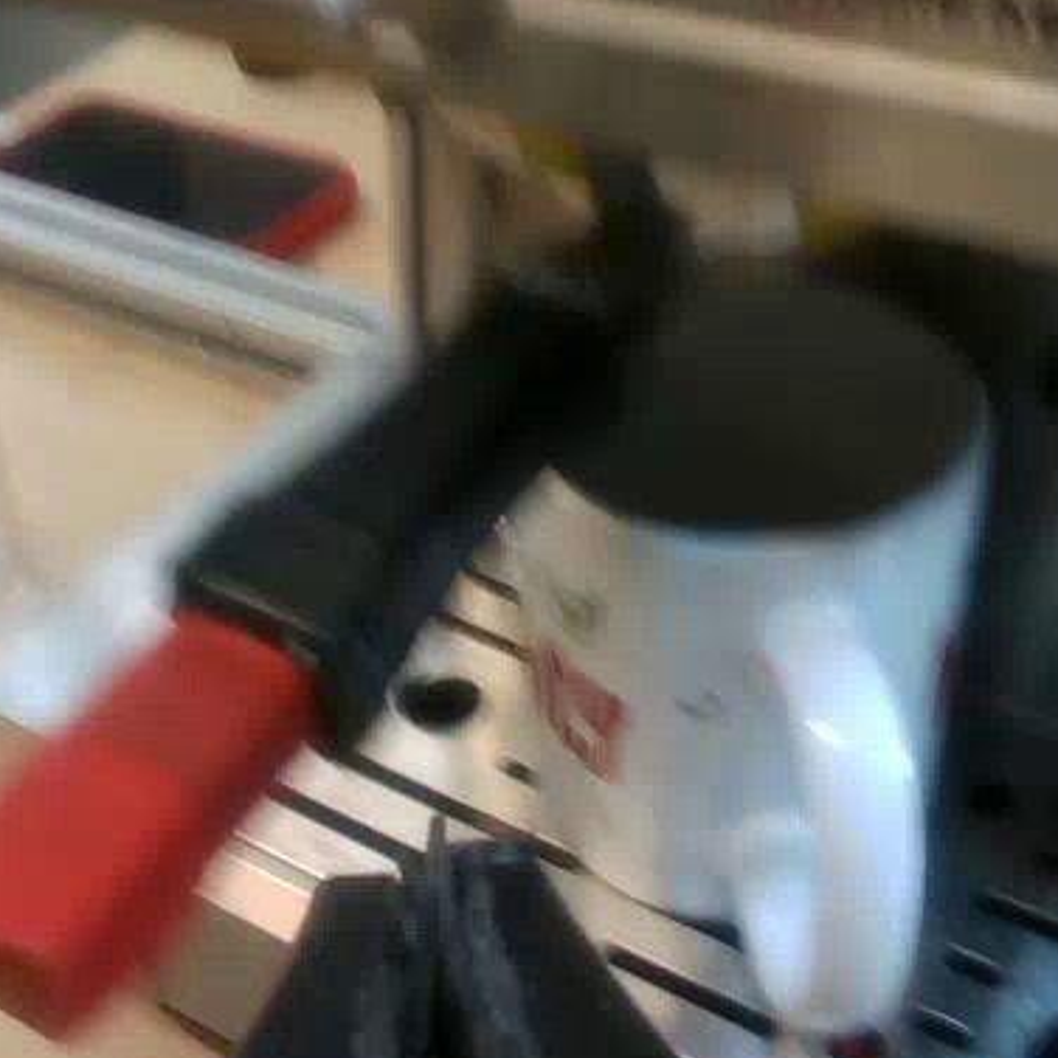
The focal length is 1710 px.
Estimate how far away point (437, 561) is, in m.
0.220
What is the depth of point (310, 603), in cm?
19.9
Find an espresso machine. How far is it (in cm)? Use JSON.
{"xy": [1048, 105], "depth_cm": 16.6}
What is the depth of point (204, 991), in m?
0.356
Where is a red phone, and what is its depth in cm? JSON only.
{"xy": [204, 181], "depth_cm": 65.2}
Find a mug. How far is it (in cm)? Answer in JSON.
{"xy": [741, 569], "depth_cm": 26.8}
